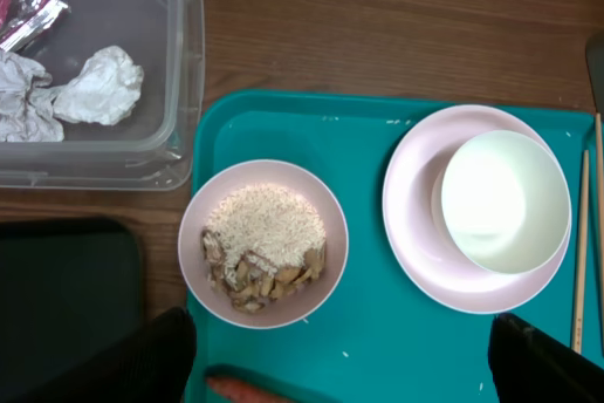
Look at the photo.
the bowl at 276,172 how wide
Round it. 0.12 m
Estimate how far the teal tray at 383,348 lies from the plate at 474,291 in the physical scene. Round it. 0.10 m
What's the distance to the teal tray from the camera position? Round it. 0.33 m
